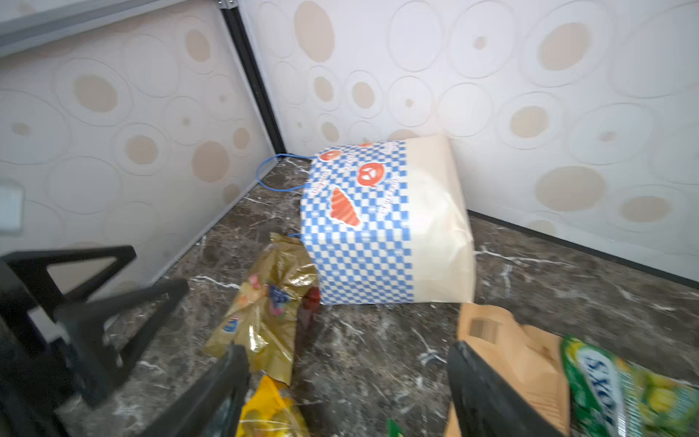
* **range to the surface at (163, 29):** 0.494 m
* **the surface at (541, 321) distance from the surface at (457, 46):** 0.470 m
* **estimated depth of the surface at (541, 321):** 0.429 m
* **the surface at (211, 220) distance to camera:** 0.718 m
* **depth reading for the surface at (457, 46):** 0.420 m
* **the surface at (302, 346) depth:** 0.443 m
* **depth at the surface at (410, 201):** 0.360 m
